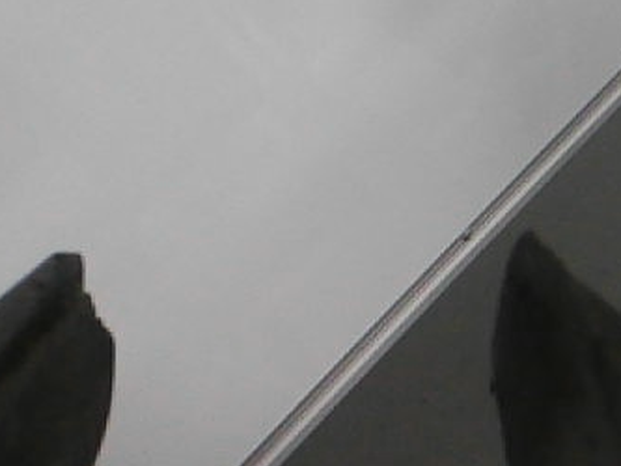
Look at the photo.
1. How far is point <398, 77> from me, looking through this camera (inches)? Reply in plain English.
The range from the camera to point <398, 77> is 16 inches.
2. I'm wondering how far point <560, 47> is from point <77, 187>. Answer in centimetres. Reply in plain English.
The 3D distance between point <77, 187> and point <560, 47> comes to 25 centimetres.
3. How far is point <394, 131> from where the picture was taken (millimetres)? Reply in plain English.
In this image, the depth of point <394, 131> is roughly 418 millimetres.
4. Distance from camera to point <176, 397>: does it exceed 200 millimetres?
yes
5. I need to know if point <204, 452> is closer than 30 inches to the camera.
yes
